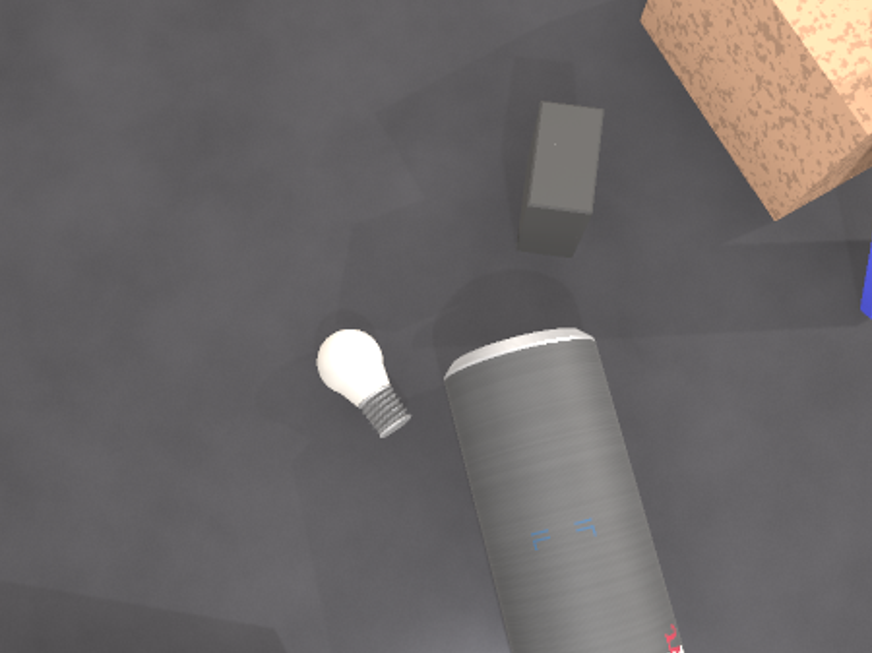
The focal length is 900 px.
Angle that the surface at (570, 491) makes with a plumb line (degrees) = 86°
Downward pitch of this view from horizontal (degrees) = 77°
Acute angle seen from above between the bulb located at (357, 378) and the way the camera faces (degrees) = 32°
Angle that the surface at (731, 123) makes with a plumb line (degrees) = 0°
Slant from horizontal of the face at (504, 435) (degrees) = 30°
